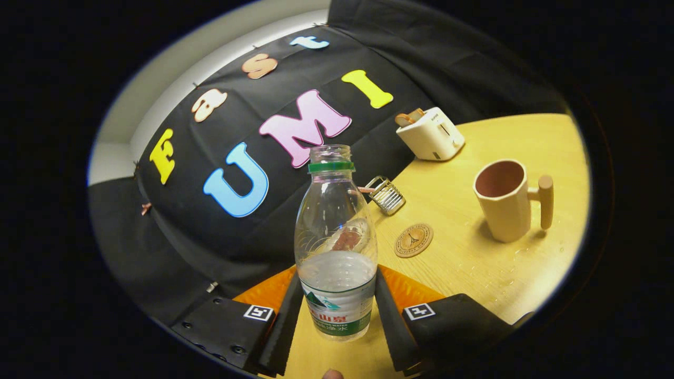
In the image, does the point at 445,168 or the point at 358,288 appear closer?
the point at 358,288

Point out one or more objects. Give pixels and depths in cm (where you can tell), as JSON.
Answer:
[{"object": "small wire rack", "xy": [387, 195]}, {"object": "table", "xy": [526, 273]}, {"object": "cup", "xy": [504, 200]}, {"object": "coaster", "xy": [414, 240], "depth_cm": 31.1}, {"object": "toaster", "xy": [430, 133], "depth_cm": 42.4}, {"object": "bottle", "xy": [336, 247], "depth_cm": 9.7}]

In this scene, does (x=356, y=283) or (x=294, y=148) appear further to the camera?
(x=294, y=148)

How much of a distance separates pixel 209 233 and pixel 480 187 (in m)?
1.023

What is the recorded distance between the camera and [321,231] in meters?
0.098

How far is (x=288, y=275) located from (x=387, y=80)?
41.98 inches

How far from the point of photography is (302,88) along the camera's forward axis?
26.30 inches

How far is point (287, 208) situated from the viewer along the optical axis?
721 mm

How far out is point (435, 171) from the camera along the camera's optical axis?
0.491 m

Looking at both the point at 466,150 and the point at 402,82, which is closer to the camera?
the point at 466,150

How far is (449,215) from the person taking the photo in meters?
0.296

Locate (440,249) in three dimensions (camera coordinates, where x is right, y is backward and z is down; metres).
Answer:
(0.164, -0.245, 0.103)

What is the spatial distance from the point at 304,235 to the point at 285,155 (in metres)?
0.673

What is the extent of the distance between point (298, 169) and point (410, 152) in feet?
1.778

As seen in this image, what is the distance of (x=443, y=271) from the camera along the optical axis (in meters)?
0.201

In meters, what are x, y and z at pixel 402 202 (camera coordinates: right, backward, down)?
(0.164, -0.457, 0.021)

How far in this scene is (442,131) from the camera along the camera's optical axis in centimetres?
41.2

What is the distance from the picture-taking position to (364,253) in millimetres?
102
